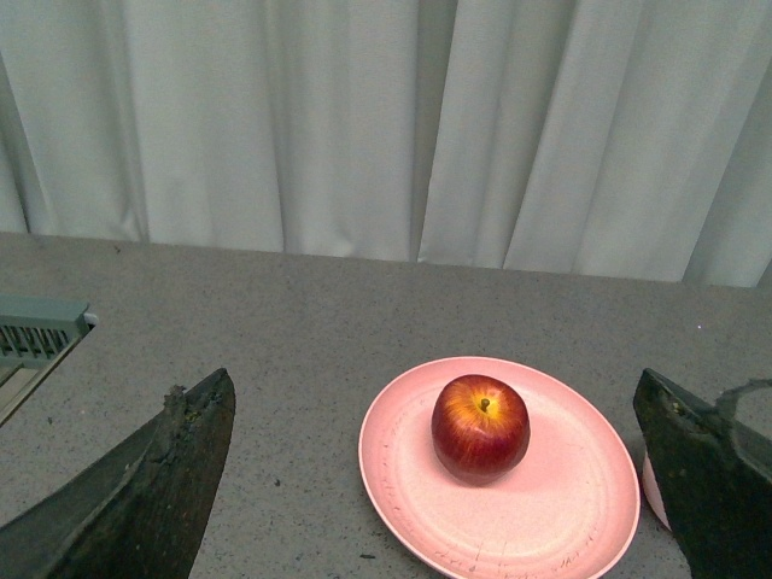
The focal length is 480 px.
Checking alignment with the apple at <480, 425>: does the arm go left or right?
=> right
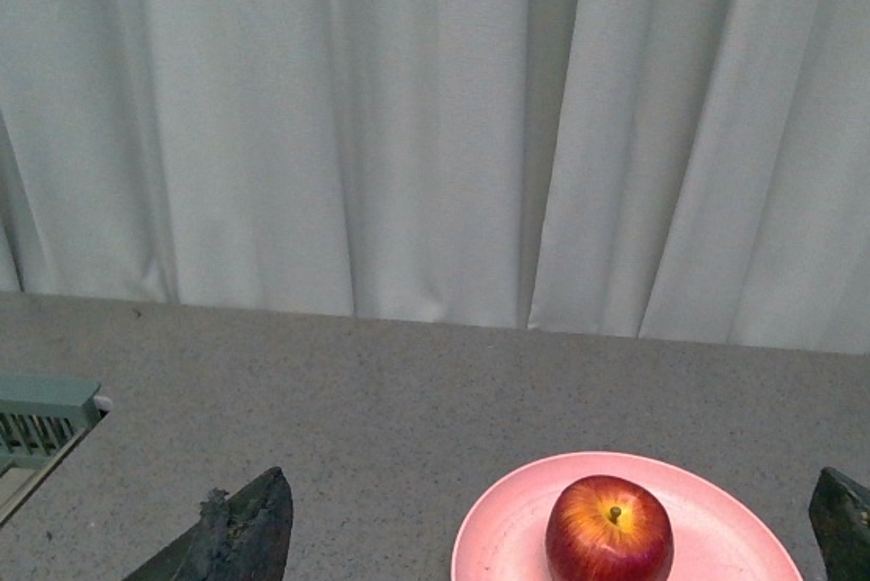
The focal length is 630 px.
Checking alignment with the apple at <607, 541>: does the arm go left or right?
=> right
